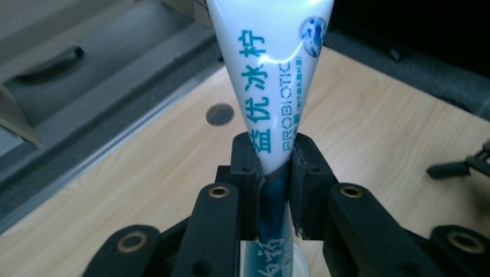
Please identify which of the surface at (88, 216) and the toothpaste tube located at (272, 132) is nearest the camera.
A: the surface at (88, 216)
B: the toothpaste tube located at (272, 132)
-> B: the toothpaste tube located at (272, 132)
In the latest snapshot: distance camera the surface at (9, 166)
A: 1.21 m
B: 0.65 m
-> A: 1.21 m
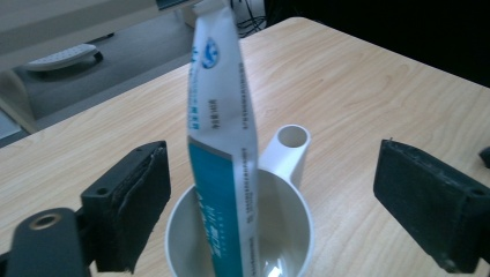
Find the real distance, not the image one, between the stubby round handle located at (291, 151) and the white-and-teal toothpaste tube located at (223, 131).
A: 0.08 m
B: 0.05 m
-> B: 0.05 m
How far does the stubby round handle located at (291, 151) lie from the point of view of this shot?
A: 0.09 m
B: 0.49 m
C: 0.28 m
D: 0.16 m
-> D: 0.16 m
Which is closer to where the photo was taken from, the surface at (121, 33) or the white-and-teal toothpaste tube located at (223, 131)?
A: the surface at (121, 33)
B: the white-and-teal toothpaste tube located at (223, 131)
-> B: the white-and-teal toothpaste tube located at (223, 131)
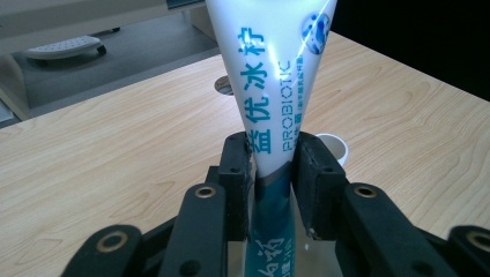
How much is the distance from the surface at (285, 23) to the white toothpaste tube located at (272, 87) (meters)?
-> 0.02 m.
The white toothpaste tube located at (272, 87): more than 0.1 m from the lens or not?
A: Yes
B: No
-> B: No
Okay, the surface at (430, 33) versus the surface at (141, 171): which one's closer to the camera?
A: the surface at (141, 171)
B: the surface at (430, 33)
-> A: the surface at (141, 171)
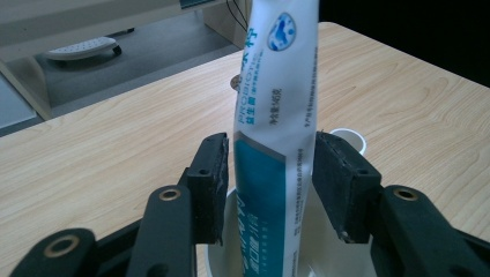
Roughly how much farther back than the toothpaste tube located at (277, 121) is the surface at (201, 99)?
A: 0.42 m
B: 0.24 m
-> B: 0.24 m
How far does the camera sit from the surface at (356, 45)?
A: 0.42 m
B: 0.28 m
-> A: 0.42 m
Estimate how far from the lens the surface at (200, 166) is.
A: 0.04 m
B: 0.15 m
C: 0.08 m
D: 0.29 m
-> C: 0.08 m
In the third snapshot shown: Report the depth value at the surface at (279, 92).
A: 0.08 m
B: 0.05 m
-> A: 0.08 m
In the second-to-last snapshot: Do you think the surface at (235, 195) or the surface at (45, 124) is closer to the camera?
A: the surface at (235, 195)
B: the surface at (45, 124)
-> A: the surface at (235, 195)
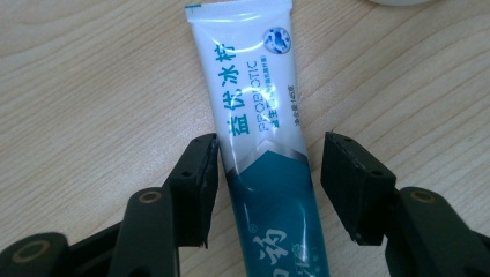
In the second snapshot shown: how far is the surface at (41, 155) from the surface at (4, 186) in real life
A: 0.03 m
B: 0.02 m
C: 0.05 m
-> C: 0.05 m
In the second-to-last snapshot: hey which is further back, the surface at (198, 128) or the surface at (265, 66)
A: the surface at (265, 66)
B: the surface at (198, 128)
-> B: the surface at (198, 128)
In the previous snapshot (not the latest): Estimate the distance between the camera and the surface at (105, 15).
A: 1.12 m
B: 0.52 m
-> A: 1.12 m
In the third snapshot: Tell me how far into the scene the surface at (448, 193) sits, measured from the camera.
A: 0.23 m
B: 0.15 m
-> A: 0.23 m
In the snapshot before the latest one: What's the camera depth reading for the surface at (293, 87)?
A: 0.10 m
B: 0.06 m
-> A: 0.10 m
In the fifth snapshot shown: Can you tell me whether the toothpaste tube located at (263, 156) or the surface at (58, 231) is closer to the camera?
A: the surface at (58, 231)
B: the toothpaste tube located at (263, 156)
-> B: the toothpaste tube located at (263, 156)
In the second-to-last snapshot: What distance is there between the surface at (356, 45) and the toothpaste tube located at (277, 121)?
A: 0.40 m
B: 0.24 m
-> A: 0.40 m
